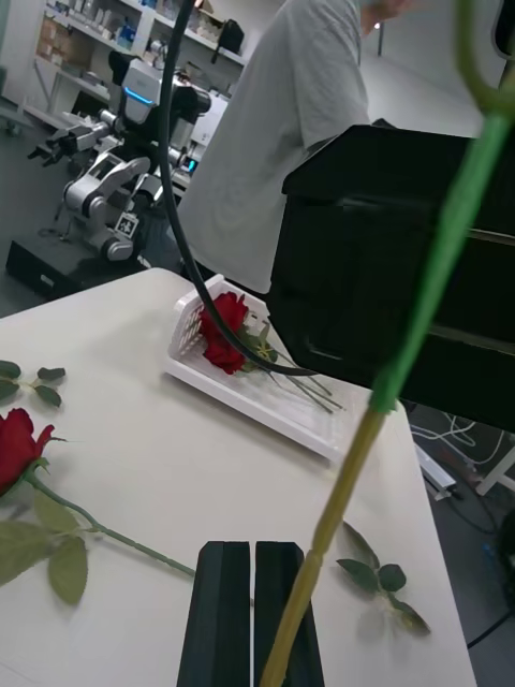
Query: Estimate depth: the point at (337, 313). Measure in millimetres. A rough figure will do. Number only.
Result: 110
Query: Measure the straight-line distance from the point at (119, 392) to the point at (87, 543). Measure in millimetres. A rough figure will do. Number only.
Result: 236
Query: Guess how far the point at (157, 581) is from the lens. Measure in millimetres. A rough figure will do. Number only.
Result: 377
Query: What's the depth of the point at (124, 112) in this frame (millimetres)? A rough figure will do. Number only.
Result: 2071
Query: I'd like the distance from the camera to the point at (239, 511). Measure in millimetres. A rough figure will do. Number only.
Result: 496
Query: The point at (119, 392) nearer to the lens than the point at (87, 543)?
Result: no
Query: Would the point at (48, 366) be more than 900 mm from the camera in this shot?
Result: no
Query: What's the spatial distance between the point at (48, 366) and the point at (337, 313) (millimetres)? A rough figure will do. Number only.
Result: 539
